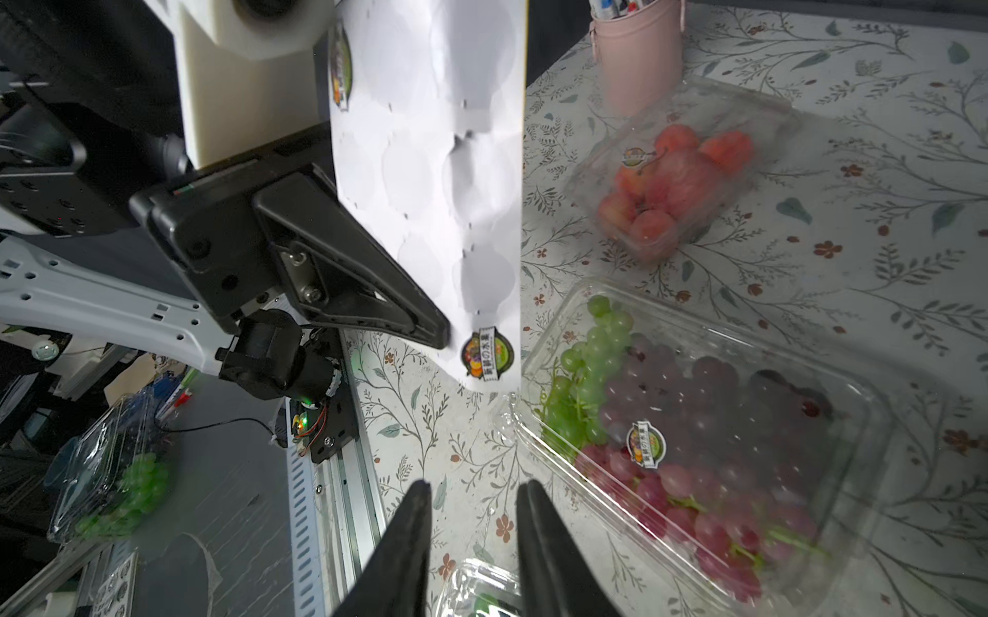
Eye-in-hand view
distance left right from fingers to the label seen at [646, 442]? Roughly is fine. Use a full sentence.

Relative to the jaws, the side-to-side position of the label seen at [646, 442] is 97 mm right.

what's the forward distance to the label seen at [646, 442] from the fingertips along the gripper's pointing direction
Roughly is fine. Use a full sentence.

Moving straight along its axis, the tool tip reaches the level of the label seen at [646, 442] after 85 mm.

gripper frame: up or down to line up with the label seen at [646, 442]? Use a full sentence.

For pointing at the label seen at [646, 442], the required vertical shift in the end effector's frame is down.

